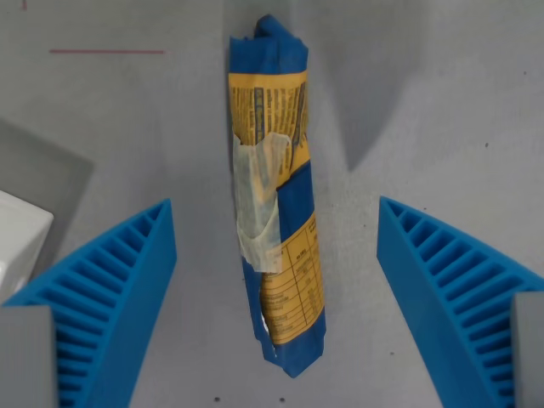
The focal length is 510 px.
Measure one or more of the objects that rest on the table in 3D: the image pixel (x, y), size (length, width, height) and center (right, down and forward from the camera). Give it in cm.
1. blue yellow wrapped packet: [268, 73], [14.8, 3.3, 3.6], [0.3, 0.3, 21.7] cm

